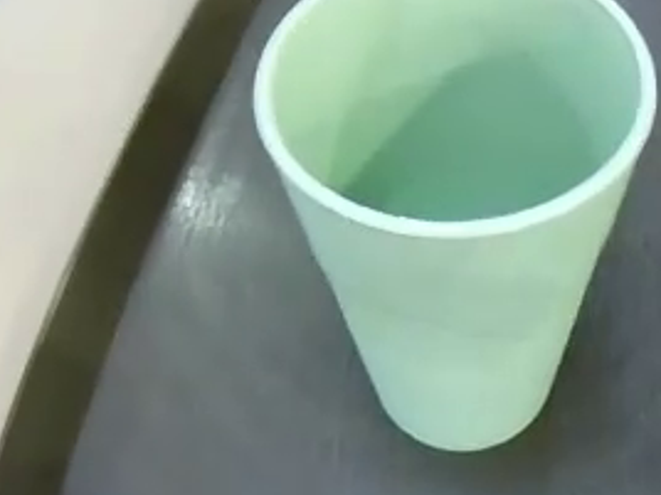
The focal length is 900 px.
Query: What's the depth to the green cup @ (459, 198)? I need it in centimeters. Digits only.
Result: 27.2
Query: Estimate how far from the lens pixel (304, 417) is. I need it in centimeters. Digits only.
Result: 32.1
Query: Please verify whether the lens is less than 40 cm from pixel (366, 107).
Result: yes
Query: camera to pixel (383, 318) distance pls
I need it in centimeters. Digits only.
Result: 21.8
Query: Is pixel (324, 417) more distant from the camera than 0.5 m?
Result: no
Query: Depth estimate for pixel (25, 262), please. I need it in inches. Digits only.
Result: 15.3
